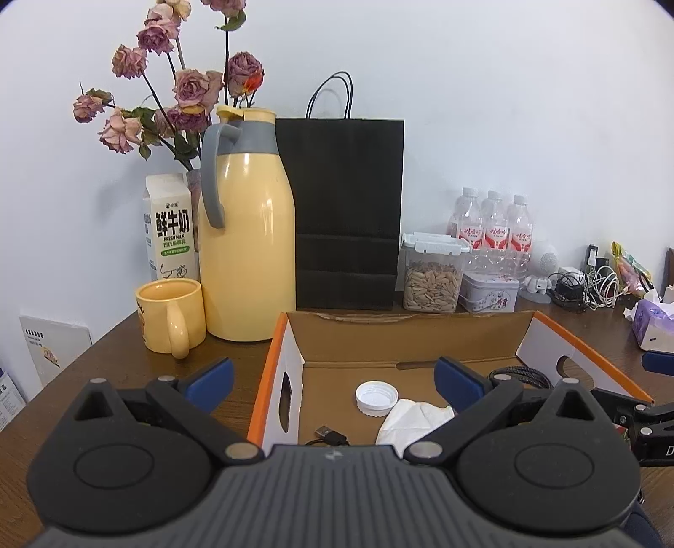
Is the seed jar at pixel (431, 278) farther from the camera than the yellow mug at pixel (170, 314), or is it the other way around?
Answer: The seed jar.
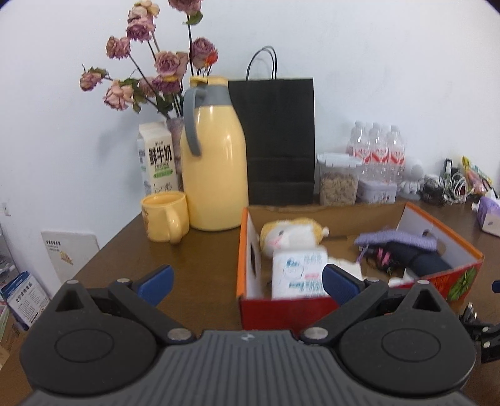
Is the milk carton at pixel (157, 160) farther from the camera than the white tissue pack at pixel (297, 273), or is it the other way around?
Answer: The milk carton.
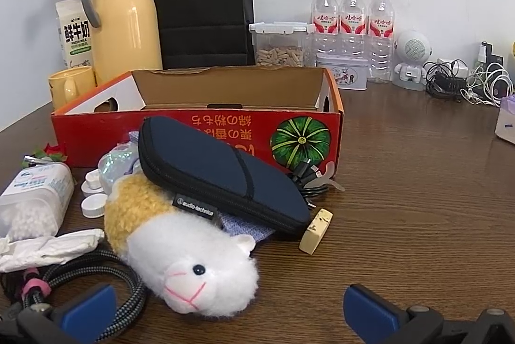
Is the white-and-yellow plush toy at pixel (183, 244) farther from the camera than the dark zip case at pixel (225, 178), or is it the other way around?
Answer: The dark zip case.
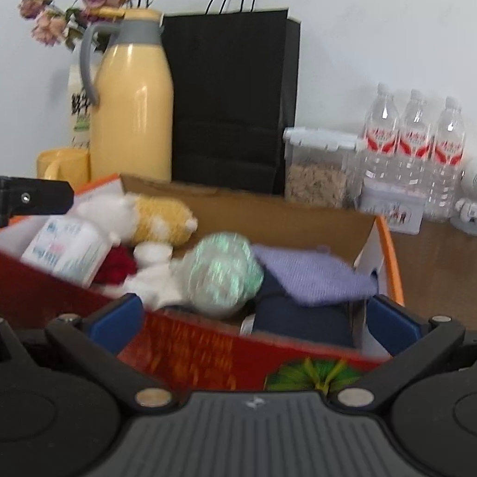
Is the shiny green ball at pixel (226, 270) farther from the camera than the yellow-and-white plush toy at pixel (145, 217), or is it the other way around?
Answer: The yellow-and-white plush toy.
